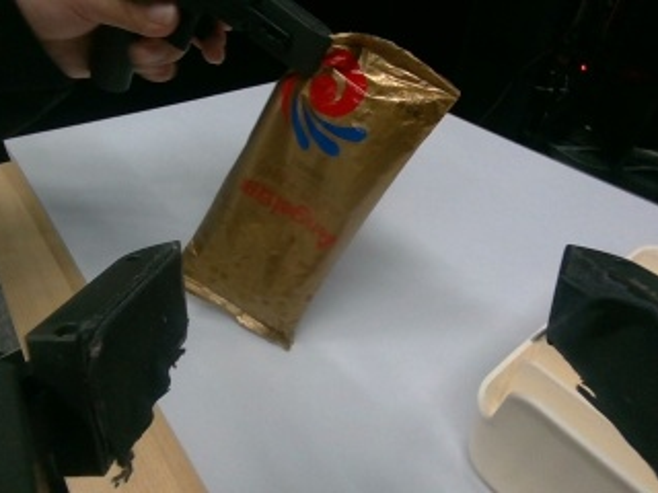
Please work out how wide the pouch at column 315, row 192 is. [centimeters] Approx. 8.2 centimeters.
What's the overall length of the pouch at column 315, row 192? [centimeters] Approx. 20.0 centimeters.
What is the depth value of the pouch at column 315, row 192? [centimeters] Approx. 25.9 centimeters.
